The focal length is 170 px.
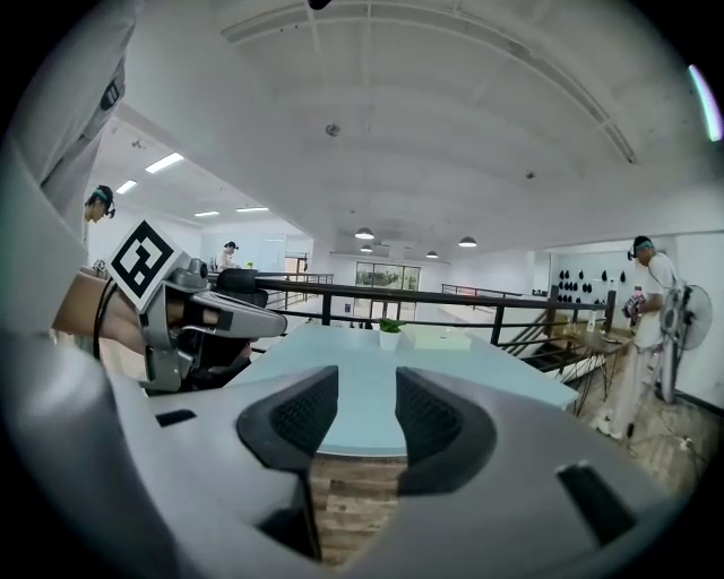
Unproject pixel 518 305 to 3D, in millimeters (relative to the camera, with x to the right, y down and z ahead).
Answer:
(1320, 167, 1197)

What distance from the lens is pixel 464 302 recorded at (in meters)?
1.189

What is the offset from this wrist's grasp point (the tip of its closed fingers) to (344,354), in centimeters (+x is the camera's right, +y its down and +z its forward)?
(-9.0, 24.1, 60.1)

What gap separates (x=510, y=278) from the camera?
4.219 m

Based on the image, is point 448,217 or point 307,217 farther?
point 448,217

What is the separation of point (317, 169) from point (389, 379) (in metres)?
4.594

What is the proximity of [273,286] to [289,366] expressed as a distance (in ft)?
2.579

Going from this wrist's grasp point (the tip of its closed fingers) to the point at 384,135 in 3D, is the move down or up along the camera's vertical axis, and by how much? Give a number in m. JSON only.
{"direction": "up", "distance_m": 2.794}

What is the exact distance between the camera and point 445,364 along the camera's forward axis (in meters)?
0.655

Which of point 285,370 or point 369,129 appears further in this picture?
point 369,129

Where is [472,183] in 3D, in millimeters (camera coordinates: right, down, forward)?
(2557, -2503, 3399)

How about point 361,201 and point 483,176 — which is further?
point 361,201

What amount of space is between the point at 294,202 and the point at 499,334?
4240 millimetres

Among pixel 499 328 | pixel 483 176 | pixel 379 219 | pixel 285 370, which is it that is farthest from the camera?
pixel 379 219

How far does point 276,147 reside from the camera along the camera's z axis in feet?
7.157

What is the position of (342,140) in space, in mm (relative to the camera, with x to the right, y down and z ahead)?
(-476, -2821, 2697)

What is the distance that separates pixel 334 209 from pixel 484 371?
630.8 centimetres

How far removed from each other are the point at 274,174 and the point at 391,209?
396.6 cm

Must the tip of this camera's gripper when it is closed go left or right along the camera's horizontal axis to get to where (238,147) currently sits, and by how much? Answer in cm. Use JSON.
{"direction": "left", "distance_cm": 163.5}

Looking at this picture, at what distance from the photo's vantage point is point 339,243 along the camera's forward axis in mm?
7879

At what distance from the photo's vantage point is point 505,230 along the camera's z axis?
4.122 meters

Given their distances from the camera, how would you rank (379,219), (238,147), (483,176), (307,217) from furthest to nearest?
(379,219) → (307,217) → (483,176) → (238,147)

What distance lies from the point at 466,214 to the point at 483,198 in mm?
1024

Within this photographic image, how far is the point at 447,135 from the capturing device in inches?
86.90

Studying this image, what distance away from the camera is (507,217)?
12.948 feet

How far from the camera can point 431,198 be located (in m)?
4.481

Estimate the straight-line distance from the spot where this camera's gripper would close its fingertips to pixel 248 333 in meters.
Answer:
0.145
